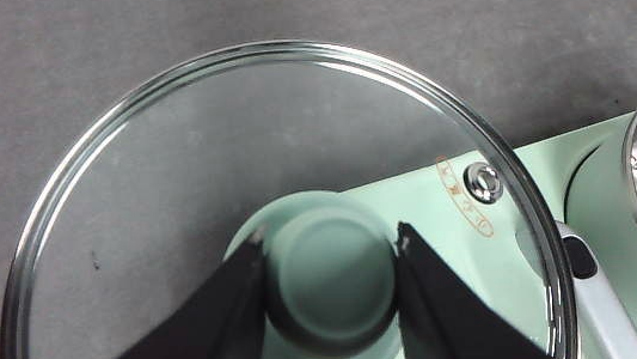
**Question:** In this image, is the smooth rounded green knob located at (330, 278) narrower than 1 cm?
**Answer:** No.

